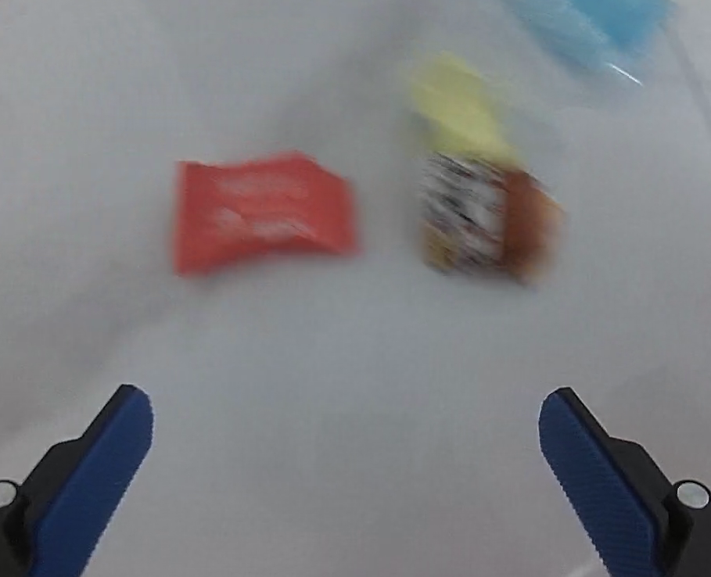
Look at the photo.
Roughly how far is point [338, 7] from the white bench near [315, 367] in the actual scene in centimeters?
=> Approximately 22.3 cm.
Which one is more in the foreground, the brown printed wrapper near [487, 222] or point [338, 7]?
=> The brown printed wrapper near [487, 222].
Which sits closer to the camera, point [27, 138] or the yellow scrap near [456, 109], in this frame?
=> The yellow scrap near [456, 109].
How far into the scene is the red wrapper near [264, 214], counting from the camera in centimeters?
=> Approximately 20.2 cm.
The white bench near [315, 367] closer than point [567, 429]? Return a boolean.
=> False
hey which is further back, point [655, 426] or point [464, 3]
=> Point [464, 3].
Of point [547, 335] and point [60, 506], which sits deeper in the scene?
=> Point [547, 335].
